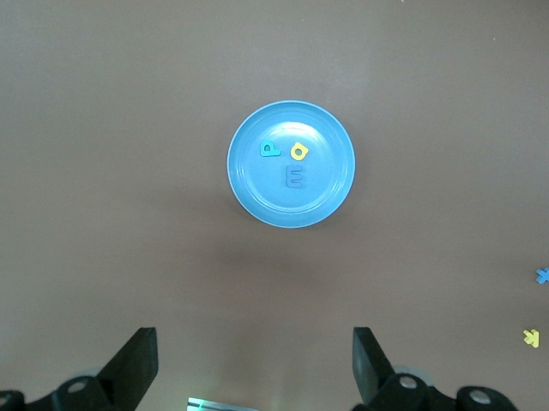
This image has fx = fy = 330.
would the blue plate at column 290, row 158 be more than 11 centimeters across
Yes
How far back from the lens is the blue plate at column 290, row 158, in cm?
53.2 centimeters
